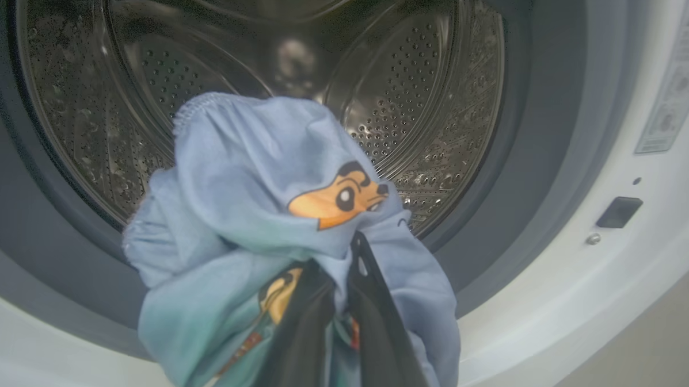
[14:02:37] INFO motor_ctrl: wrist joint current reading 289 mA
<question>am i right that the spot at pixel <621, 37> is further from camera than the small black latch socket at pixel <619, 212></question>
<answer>No.</answer>
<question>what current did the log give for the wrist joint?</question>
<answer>the log gave 289 mA for the wrist joint.</answer>
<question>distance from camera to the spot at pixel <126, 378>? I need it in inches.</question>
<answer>7.6 inches.</answer>
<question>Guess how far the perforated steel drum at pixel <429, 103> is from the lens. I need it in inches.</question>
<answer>19.4 inches.</answer>
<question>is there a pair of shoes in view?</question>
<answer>no, no shoes here.</answer>
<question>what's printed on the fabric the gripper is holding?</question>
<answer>it has orange cartoon animal faces printed on it.</answer>
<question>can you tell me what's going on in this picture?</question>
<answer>a dark gripper is holding a bunched-up piece of light blue printed fabric in front of the open drum of a washing machine.</answer>
